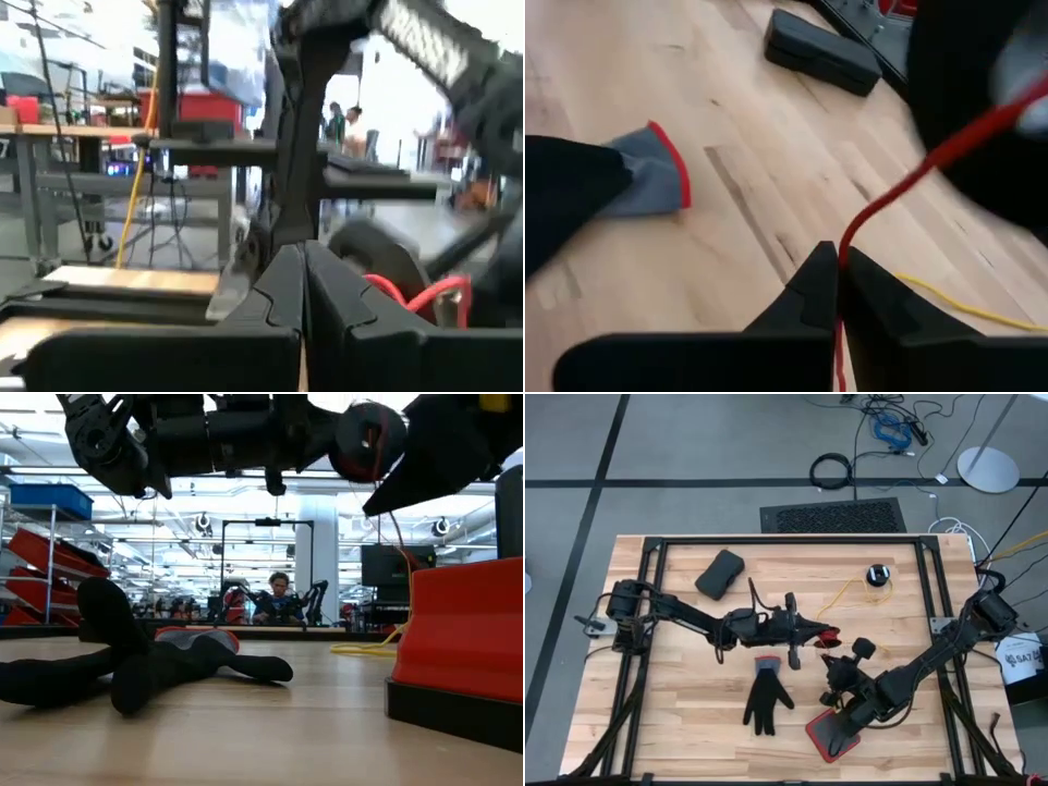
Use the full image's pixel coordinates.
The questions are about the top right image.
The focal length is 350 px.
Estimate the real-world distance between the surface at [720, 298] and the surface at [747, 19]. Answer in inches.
16.8 in
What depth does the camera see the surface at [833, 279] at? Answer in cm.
7.9 cm
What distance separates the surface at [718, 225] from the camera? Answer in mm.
264 mm
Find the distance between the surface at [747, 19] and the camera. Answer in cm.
51.0 cm
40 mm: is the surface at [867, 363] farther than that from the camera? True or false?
True
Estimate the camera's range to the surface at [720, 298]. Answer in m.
0.228 m
